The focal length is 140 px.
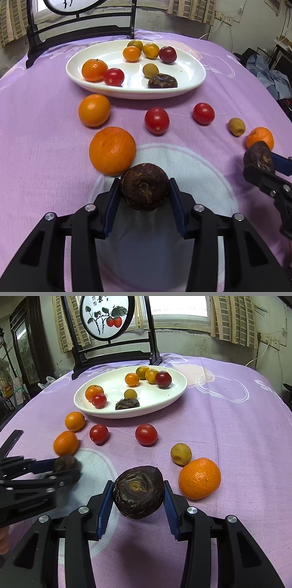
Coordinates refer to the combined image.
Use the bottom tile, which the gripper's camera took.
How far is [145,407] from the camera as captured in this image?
203 millimetres

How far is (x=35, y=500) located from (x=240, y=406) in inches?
14.05

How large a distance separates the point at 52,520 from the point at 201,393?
1.070 feet

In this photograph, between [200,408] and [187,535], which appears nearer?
[187,535]

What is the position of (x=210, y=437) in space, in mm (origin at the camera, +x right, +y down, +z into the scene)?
(100, -8, 197)

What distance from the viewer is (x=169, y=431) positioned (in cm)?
21.5

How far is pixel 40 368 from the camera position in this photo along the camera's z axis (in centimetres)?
104.7

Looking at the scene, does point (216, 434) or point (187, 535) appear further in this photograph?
point (216, 434)

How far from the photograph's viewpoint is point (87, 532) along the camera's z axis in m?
0.06

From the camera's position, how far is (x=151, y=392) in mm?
298

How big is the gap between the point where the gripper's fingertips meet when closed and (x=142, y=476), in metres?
0.02

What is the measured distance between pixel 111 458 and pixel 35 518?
14.9 cm

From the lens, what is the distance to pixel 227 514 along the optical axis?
11.8 cm

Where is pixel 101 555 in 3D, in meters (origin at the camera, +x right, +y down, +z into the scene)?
(-0.045, 0.118, 0.102)

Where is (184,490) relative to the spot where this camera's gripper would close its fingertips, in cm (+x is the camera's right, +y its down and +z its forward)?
(4.4, 0.4, 0.2)

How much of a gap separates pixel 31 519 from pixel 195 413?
31.9 centimetres

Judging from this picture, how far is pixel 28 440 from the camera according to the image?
0.25 meters

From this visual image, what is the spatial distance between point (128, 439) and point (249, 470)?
185 mm

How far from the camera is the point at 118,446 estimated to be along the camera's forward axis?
203 mm

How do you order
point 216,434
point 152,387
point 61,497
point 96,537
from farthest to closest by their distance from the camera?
point 152,387, point 216,434, point 61,497, point 96,537

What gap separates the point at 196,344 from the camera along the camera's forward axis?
79.7 cm

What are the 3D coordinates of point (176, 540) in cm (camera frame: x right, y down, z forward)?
(3.1, 9.7, 11.0)

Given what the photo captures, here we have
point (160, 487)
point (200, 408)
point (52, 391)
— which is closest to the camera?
point (160, 487)

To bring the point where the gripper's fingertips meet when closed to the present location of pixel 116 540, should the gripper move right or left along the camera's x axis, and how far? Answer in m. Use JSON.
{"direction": "left", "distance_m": 0.023}

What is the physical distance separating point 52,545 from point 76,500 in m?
0.11

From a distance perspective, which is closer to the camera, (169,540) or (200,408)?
(169,540)

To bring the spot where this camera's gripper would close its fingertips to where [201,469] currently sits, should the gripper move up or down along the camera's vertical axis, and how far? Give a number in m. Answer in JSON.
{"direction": "up", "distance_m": 0.018}
